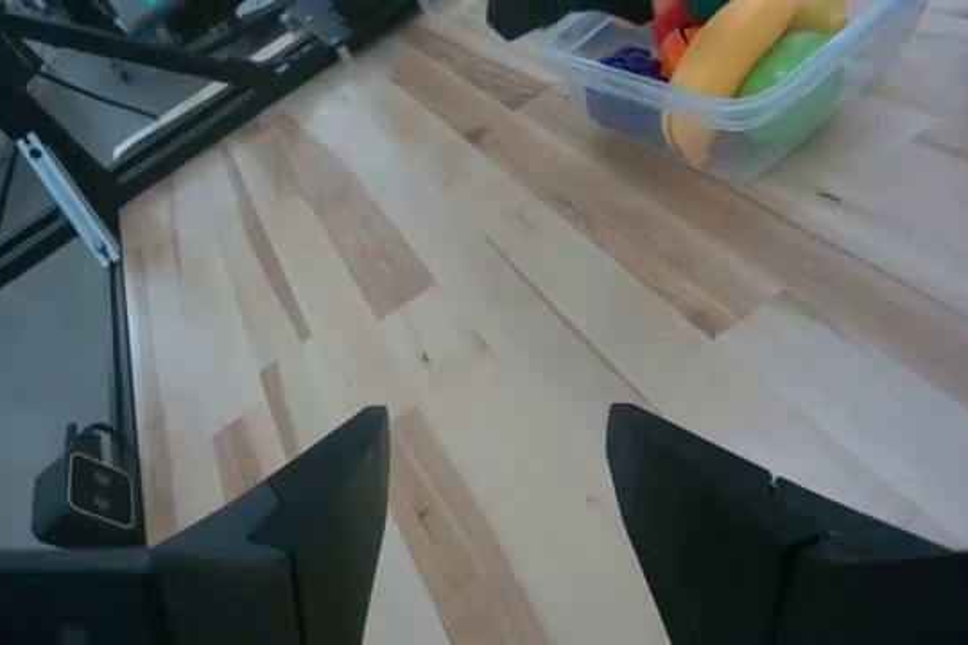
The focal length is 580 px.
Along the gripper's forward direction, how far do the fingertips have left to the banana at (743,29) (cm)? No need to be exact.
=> 24
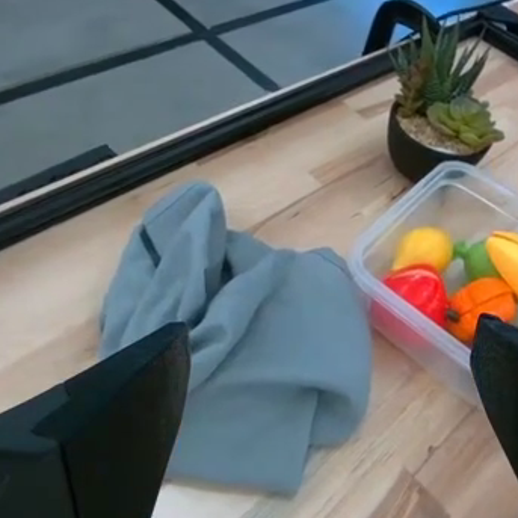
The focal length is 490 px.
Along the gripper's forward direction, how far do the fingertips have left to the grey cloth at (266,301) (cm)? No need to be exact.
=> 21
